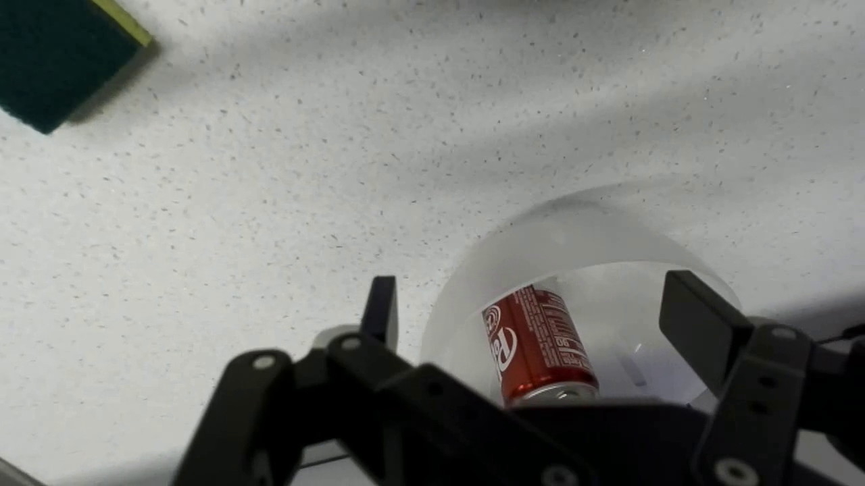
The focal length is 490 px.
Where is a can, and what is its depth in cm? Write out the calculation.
Pixel: (545, 372)
Endpoints: (494, 363), (578, 335)
Size in the image = √((578 − 494)² + (363 − 335)²) = 89 px
True size ≈ 5.4 cm
Depth = focal length × true size ÷ size in the image = 490 × 5.4 ÷ 89 = 29.7 cm
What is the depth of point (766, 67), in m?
0.283
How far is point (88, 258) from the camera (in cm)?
30.3
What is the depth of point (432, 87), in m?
0.263
